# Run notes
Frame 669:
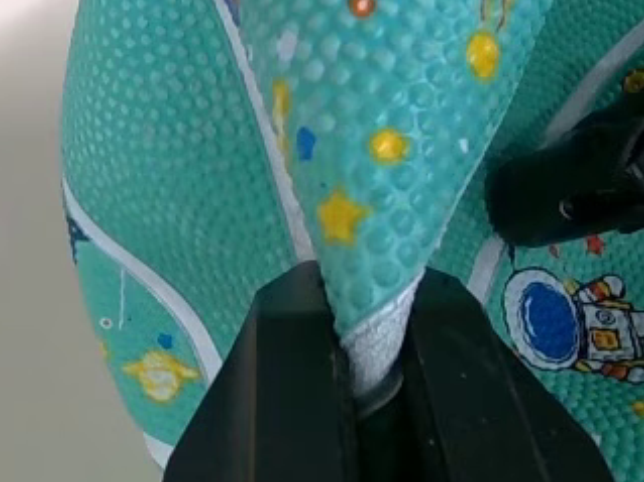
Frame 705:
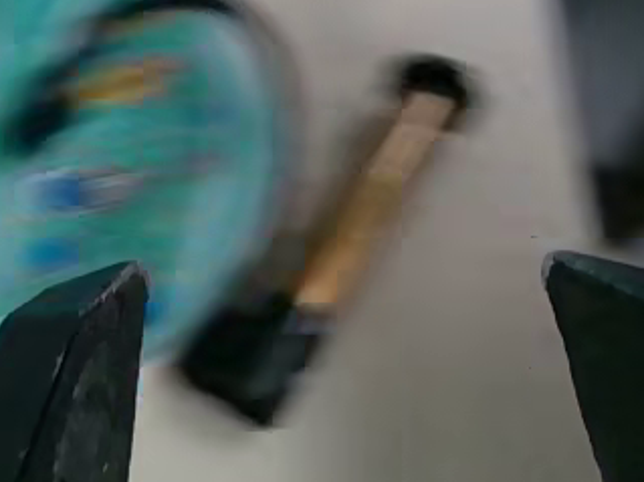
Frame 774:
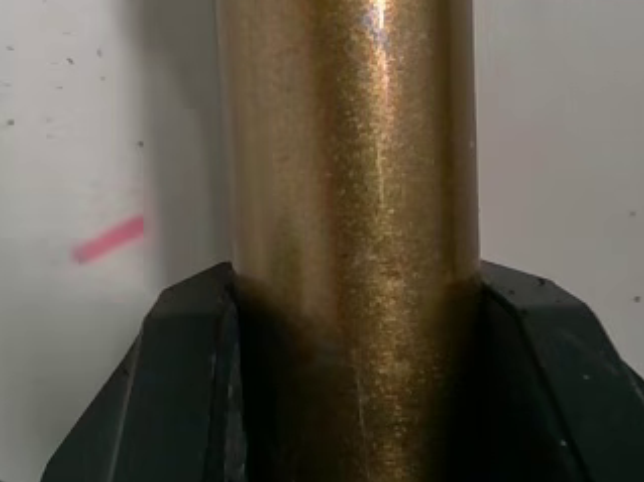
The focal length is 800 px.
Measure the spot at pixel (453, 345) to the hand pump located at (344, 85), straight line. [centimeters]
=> 2.8
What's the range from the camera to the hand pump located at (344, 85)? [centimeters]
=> 7.6
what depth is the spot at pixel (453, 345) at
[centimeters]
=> 8.1
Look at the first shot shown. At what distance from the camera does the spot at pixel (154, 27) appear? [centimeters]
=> 10.5
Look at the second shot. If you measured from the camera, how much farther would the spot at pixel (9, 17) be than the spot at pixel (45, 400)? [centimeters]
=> 16.3
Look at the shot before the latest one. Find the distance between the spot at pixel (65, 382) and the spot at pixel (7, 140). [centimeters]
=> 17.8
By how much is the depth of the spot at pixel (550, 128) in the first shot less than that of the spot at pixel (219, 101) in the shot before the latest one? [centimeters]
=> 10.2
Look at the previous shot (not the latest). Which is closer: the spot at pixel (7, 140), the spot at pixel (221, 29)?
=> spot at pixel (7, 140)
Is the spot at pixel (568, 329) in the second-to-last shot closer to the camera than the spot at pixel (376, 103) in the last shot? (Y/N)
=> N
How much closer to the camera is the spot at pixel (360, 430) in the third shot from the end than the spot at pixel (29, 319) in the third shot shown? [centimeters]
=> 4.1
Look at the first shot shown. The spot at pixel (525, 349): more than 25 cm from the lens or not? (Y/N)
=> N
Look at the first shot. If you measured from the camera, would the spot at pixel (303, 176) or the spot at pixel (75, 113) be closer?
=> spot at pixel (303, 176)
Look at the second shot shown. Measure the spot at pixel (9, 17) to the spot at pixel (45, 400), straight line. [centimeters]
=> 19.5
